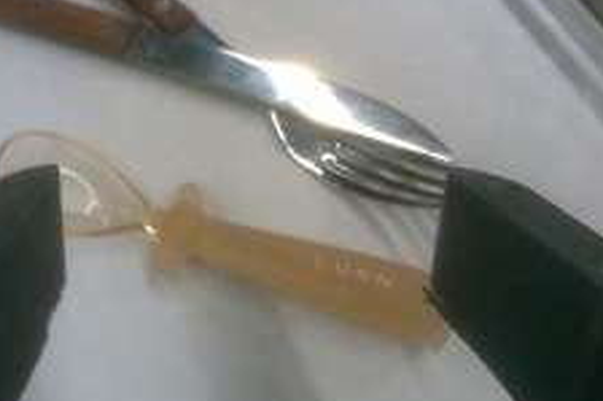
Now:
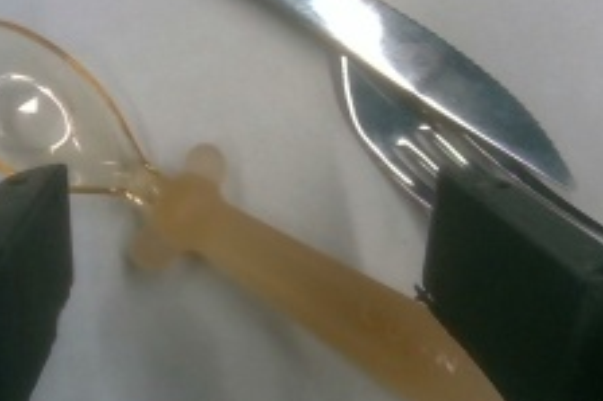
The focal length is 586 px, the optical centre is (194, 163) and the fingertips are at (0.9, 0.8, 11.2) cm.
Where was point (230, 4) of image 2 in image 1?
[184, 97]
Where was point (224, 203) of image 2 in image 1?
[208, 217]
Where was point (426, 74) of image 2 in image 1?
[331, 108]
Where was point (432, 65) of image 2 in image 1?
[333, 102]
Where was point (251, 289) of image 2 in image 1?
[239, 271]
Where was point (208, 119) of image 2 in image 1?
[186, 171]
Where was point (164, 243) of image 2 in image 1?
[171, 255]
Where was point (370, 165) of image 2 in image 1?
[308, 177]
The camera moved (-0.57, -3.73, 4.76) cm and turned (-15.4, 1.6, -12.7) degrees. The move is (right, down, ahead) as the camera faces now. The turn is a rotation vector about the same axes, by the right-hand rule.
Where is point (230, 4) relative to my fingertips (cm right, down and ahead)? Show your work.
In image 1: (184, 97)
Lens distortion: small
Corrected for the turn = (184, 97) rotated by (15.4, -1.6, 12.7) degrees = (201, -73)
Disparity in y = -73 - 4 = -77 px
Pixels from centre = -73 - 163 = -236 px
Depth = (focal length * move down - pixels from centre * move ahead) / disparity = (586 * (-3.73) - (-236) * 4.76) / (-77) = (-2185.78 - (-1123.36)) / (-77) = -1062.42 / (-77) = 13.8 cm
Right of the camera = (x - centre x) * depth / focal length = (230 - 194) * 13.8 / 586 = 0.8 cm
Down from the camera = (y - centre y) * depth / focal length = (4 - 163) * 13.8 / 586 = -3.7 cm
From the fingertips = (right, down, depth) - fingertips = (0.8, -3.7, 13.8) - (0.9, 0.8, 11.2) = (-0.1, -4.5, 2.6) cm
Between the fingers? no
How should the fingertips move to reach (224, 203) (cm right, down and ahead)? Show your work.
In image 1: (208, 217)
Lens distortion: small
Corrected for the turn = (208, 217) rotated by (15.4, -1.6, 12.7) degrees = (197, 60)
Disparity in y = 60 - 203 = -143 px
Pixels from centre = 60 - 163 = -103 px
Depth = (focal length * move down - pixels from centre * move ahead) / disparity = (586 * (-3.73) - (-103) * 4.76) / (-143) = (-2185.78 - (-490.28)) / (-143) = -1695.5 / (-143) = 11.9 cm
Right of the camera = (x - centre x) * depth / focal length = (224 - 194) * 11.9 / 586 = 0.6 cm
Down from the camera = (y - centre y) * depth / focal length = (203 - 163) * 11.9 / 586 = 0.8 cm
From the fingertips = (right, down, depth) - fingertips = (0.6, 0.8, 11.9) - (0.9, 0.8, 11.2) = (-0.3, 0.0, 0.7) cm
Between the fingers? maybe
